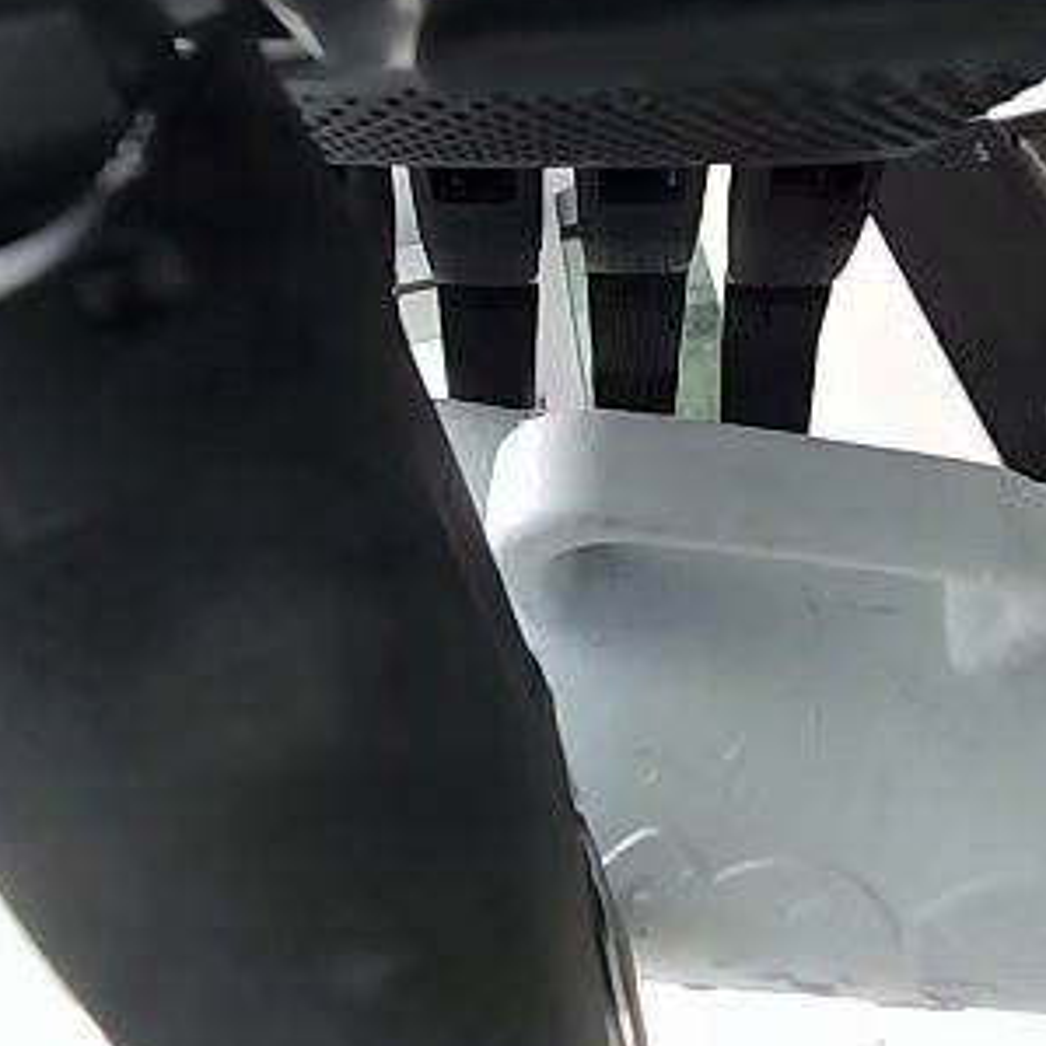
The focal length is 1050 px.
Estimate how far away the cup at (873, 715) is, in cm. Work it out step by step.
True size ≈ 5.8 cm
Edge pixels: (848, 995), (897, 448)
Apparent size = √((897 - 848)² + (995 - 448)²) = 549 px
Depth = focal length × true size / apparent size = 1050 × 5.8 / 549 = 11.1 cm
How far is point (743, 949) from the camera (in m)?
0.108
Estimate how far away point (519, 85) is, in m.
0.060
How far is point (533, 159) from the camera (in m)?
0.081
